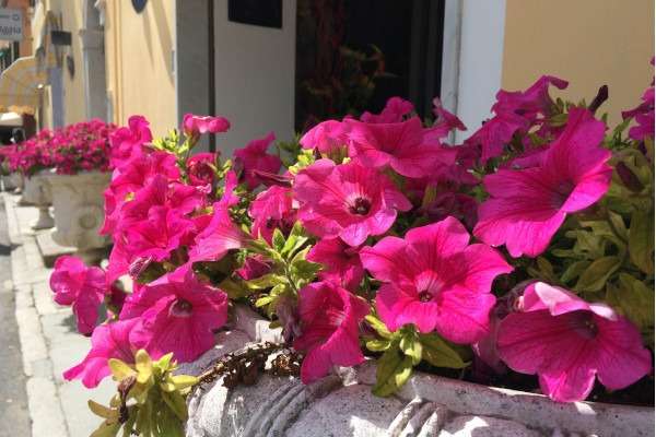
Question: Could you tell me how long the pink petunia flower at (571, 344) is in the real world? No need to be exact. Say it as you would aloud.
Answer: Eight centimetres

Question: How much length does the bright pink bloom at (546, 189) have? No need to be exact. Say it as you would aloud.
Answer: Eight centimetres

